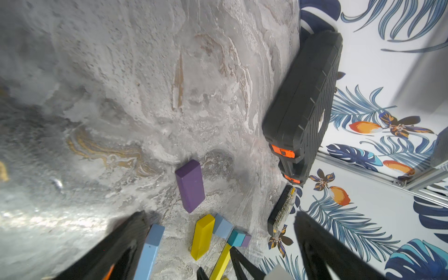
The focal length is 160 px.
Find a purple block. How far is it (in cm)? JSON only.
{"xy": [189, 174], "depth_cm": 18.2}
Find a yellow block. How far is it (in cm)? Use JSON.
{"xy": [206, 224], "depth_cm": 24.5}
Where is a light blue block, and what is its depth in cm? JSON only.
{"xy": [223, 226], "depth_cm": 29.8}
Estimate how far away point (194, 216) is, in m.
0.24
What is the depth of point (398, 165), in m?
0.61
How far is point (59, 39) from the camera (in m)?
0.09
